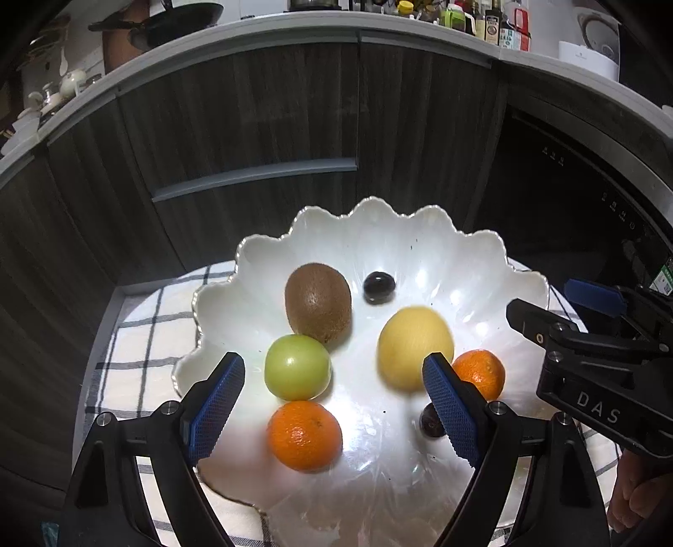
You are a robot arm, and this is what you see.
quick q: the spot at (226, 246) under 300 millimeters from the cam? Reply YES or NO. NO.
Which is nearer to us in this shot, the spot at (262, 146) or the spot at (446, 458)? The spot at (446, 458).
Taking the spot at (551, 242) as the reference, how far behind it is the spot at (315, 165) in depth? 170 millimeters.
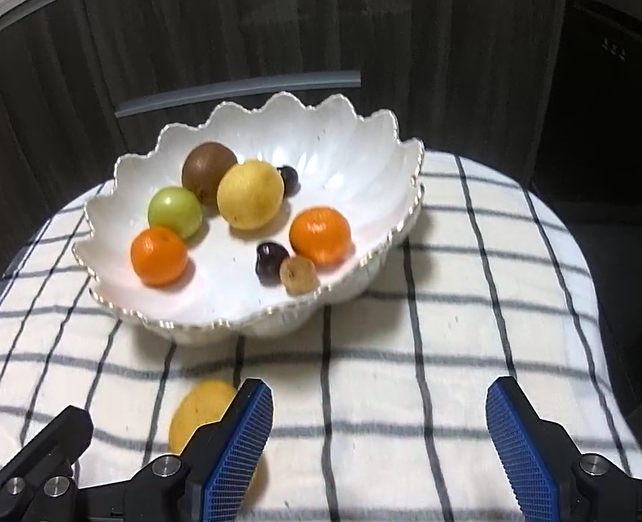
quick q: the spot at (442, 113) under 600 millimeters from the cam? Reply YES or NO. NO.
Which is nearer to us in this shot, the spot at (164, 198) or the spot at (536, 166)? The spot at (164, 198).
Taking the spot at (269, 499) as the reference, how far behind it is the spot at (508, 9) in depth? 424 millimeters.
